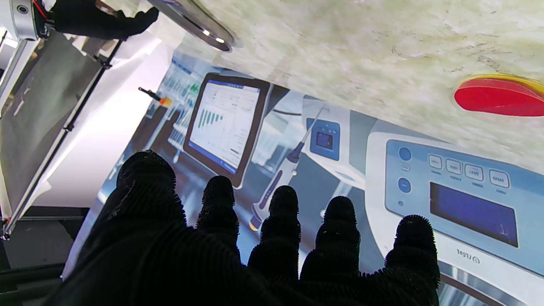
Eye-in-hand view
1. What's the range from the camera to the spot at 237,80? Round it.
About 87cm from the camera.
2. Depth of the spot at 94,138 from the viewer? Round it.
Estimated at 132cm.
3. Estimate how far from the lens the red disc at pixel 497,95 is. Round it.
About 22cm from the camera.
4. How far is the spot at 536,270 from where the picture was taken? Round it.
Depth: 37cm.
5. Estimate the distance from the camera to the spot at 375,212. Round it.
Roughly 51cm from the viewpoint.
6. How far is the red disc at pixel 497,95 to the spot at 237,80? Round it.
77cm
7. Calculate the distance from the spot at 375,212 to the spot at 141,97. Round it.
That's roughly 141cm.
